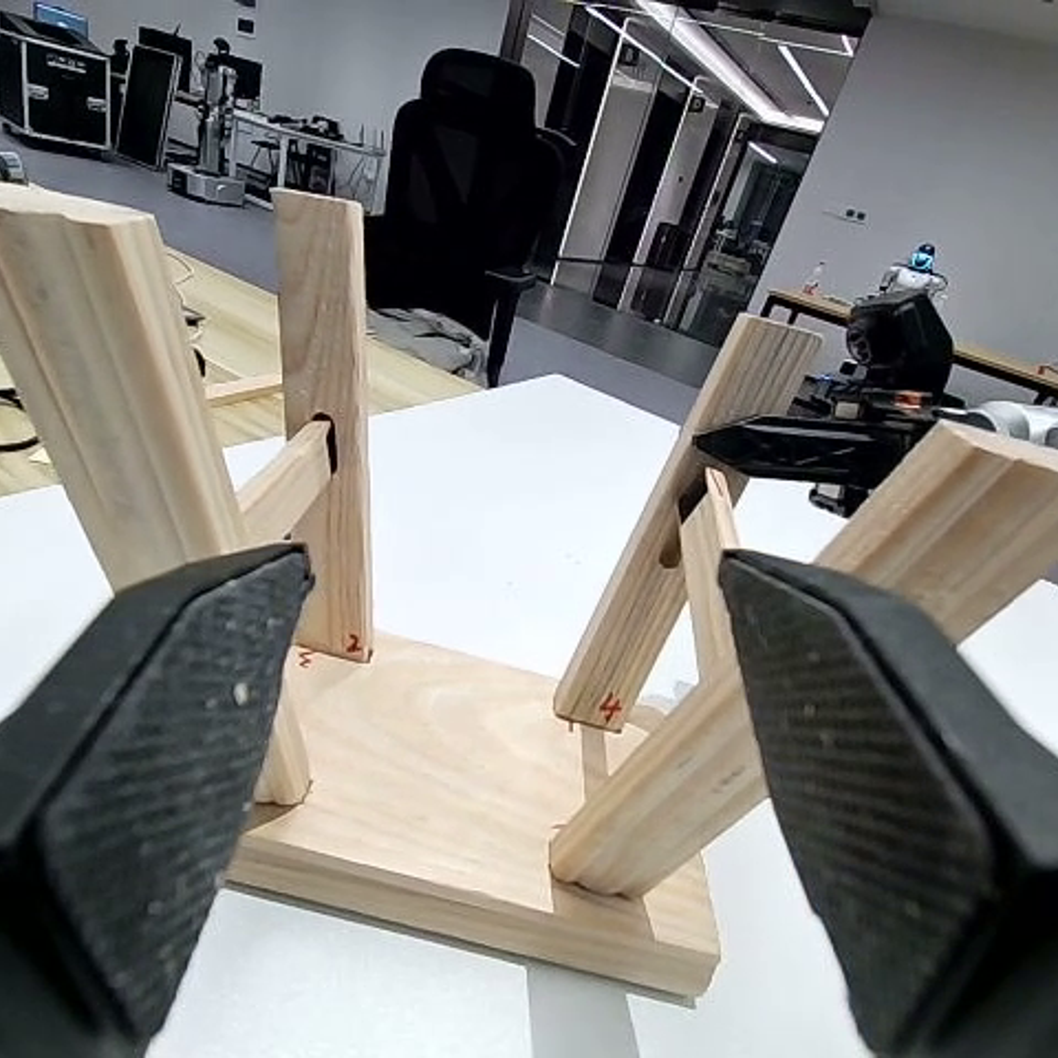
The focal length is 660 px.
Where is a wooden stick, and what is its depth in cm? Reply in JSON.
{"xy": [316, 230], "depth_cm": 20.3}
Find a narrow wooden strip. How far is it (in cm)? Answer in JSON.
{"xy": [278, 497], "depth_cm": 19.4}
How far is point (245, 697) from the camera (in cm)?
7.9
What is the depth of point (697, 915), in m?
0.24
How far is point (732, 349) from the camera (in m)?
0.27
